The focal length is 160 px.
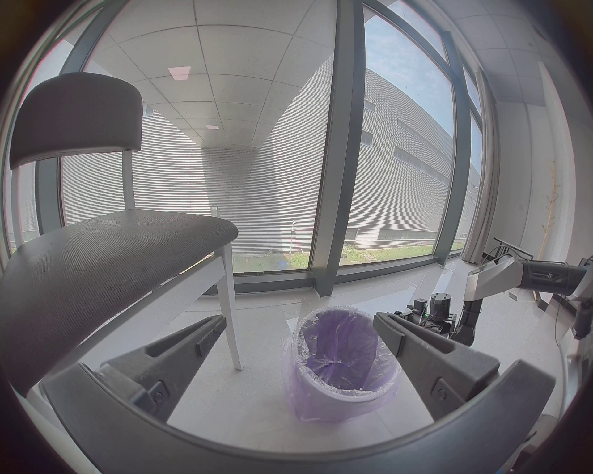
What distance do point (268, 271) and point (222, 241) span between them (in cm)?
62.6

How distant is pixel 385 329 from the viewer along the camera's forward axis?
70 millimetres

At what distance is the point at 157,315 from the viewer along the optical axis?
118 millimetres

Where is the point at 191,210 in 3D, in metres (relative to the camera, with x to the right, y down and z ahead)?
(-0.447, -0.114, 0.603)

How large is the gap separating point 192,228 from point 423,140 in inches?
56.97

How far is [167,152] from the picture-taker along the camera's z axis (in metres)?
0.486

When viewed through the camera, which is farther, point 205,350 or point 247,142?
point 247,142

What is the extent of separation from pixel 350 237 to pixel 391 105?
2.840ft

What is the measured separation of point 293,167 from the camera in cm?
68.2

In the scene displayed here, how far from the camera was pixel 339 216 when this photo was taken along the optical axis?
0.646m

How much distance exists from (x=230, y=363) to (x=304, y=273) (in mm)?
554

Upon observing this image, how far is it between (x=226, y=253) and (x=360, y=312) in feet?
1.112

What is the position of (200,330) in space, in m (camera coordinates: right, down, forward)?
(-0.050, 0.048, 0.067)

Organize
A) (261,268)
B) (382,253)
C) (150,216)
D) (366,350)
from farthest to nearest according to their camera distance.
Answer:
(382,253)
(261,268)
(366,350)
(150,216)

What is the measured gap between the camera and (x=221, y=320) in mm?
86

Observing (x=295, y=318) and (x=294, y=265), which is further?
(x=294, y=265)

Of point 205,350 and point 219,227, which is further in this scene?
point 219,227

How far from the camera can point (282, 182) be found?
27.13 inches

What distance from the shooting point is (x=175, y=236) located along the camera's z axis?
15.7cm

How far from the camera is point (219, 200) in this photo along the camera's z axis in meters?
0.626

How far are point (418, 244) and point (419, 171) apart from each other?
639 mm

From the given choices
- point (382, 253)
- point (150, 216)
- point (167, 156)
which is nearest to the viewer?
point (150, 216)

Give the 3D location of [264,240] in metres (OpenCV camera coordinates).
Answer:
(-0.154, 0.016, 0.752)
